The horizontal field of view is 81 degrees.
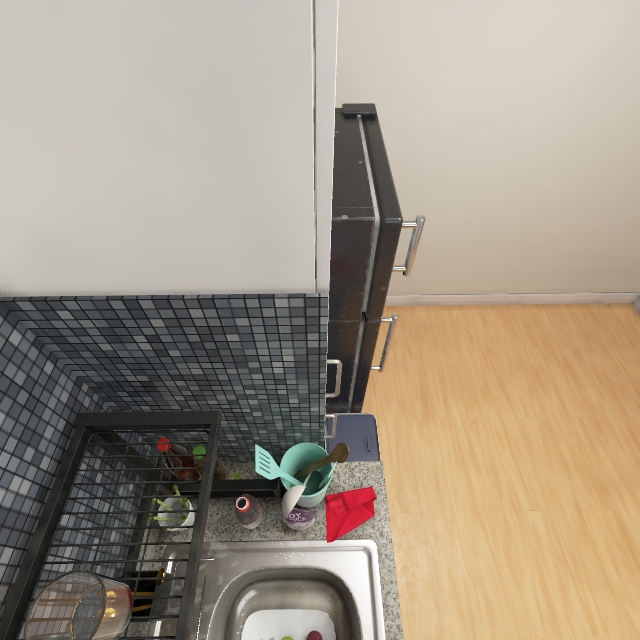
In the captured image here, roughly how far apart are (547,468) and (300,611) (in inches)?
59.96

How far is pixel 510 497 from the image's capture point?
1815 mm

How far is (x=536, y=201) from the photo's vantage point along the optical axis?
1.93 metres

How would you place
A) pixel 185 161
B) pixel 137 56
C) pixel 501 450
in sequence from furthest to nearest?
1. pixel 501 450
2. pixel 185 161
3. pixel 137 56

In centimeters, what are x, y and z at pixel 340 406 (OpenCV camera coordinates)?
(8.7, 36.6, 158.2)

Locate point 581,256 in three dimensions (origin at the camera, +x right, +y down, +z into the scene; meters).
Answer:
(1.566, -0.380, 2.237)

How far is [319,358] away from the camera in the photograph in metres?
0.63

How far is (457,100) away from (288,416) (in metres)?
1.47

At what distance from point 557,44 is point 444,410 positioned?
1.69 metres

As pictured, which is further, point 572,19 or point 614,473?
point 614,473

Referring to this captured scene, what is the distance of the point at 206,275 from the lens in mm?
480

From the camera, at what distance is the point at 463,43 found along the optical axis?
4.521 feet

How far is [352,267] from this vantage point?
3.073ft

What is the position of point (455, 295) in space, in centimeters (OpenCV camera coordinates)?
(90.1, -16.3, 248.4)

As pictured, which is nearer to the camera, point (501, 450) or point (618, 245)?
point (501, 450)

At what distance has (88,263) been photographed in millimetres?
460

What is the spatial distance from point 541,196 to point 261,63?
2036 millimetres

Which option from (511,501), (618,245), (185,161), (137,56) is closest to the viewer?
(137,56)

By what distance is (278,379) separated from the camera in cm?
68.6

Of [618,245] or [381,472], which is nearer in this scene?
[381,472]

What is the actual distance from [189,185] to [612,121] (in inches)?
78.58

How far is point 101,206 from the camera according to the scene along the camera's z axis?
1.297 feet

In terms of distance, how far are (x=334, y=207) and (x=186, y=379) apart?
48.3cm
